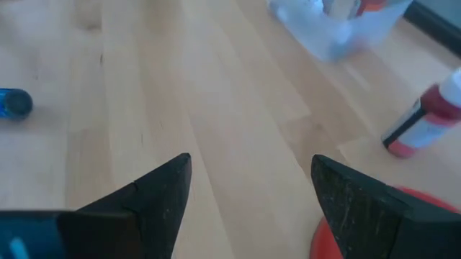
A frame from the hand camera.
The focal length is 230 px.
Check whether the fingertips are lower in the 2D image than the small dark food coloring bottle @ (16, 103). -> yes
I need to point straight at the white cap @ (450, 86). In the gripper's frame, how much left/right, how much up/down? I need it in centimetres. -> right by 16.0 centimetres, then up by 2.4 centimetres
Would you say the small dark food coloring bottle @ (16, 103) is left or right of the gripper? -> left
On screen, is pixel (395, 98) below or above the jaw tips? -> above
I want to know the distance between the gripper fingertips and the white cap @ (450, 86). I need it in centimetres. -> 18.2 centimetres
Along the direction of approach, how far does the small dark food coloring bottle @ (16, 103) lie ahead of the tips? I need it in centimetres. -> 16.7 centimetres
